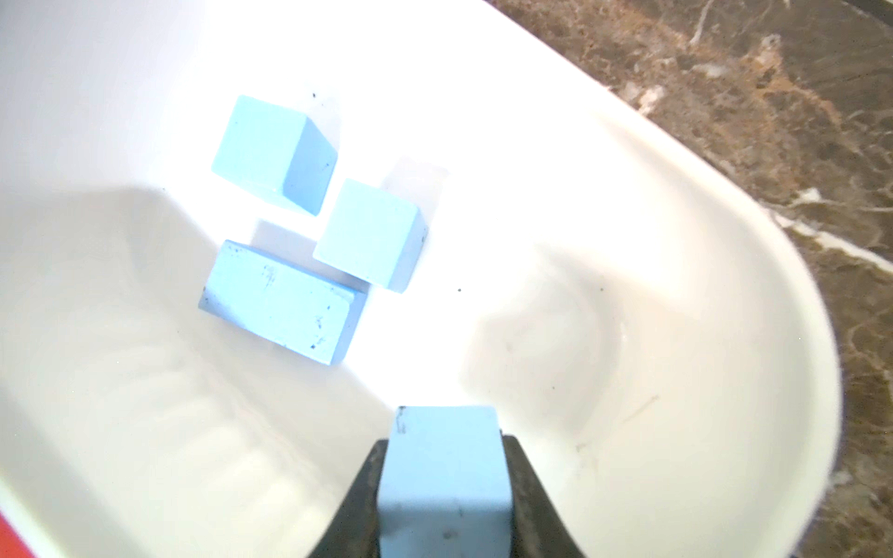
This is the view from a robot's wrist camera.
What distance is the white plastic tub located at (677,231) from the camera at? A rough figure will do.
Around 3 inches.
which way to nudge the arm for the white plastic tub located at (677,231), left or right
Right.
